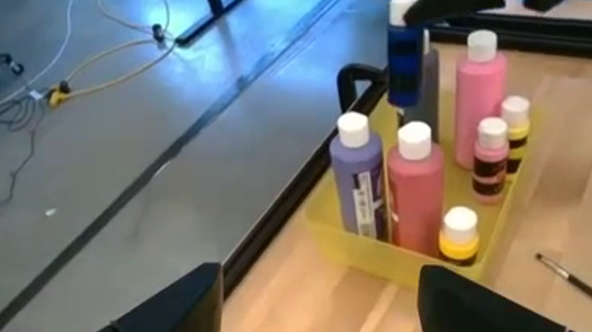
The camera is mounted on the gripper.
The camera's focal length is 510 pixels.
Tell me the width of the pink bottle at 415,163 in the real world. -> ~4.4 cm
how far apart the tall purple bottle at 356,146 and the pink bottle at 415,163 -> ~5.6 cm
